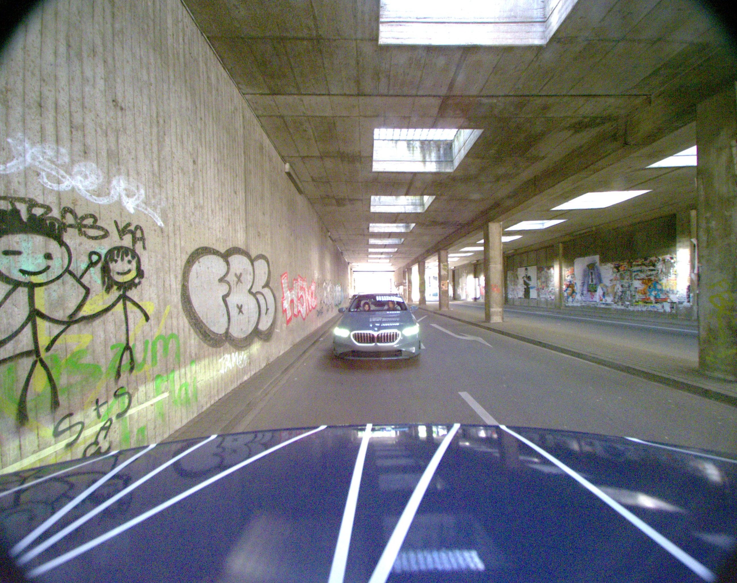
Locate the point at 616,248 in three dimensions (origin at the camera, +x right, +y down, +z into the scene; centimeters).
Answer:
(1319, -243, 1384)

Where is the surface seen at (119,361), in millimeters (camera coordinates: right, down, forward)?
(-2142, 574, 2215)

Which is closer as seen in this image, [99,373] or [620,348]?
[99,373]

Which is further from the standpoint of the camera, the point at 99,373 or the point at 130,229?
the point at 130,229

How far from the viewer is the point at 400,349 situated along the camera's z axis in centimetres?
498

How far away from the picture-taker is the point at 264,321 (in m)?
5.29

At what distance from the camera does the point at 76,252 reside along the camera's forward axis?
190cm

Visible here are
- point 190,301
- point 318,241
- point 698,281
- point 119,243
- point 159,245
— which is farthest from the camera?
point 318,241

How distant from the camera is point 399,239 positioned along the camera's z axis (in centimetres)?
1637

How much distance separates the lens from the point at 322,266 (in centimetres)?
1249

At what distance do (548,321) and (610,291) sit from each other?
16.7 ft

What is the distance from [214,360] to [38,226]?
2299 millimetres

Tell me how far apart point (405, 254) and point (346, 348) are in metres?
19.0

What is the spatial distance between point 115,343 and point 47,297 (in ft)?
2.03

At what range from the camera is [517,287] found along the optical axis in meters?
23.2

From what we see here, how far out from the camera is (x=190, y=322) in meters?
3.12

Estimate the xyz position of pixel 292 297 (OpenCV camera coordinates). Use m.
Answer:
(-2.20, 0.08, 7.31)

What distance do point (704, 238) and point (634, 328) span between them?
28.7ft

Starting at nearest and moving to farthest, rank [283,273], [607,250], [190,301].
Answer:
1. [190,301]
2. [283,273]
3. [607,250]

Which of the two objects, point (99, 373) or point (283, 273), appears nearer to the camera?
point (99, 373)

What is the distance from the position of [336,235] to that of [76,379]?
13848 millimetres

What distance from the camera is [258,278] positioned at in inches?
200

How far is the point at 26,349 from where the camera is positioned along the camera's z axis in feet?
5.27
